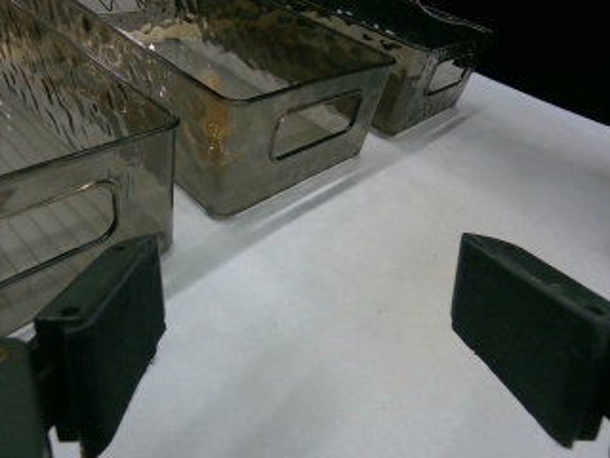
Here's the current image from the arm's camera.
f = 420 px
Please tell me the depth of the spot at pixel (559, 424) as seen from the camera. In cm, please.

7.6 cm

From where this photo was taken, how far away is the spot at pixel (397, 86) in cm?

34.0 cm

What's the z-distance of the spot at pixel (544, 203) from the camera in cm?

34.4 cm

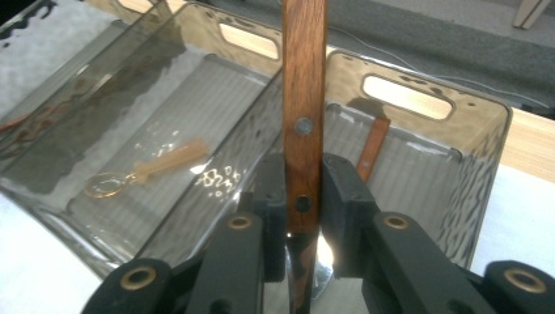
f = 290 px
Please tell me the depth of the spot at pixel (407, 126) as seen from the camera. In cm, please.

29.7 cm

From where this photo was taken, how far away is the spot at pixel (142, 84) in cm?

32.9 cm

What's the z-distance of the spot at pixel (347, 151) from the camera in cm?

30.0 cm

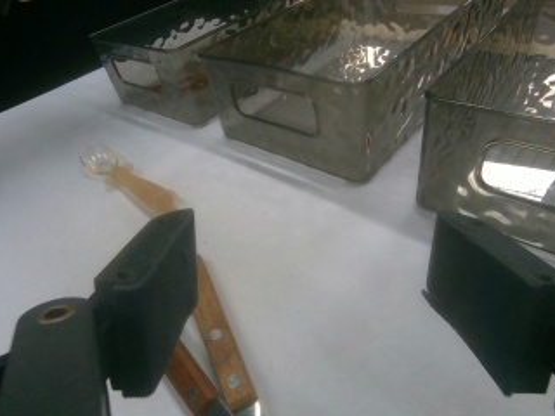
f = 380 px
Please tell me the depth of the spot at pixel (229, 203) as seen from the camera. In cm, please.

27.7 cm

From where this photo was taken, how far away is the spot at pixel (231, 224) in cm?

26.0 cm

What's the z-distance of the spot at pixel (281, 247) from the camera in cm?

23.7 cm

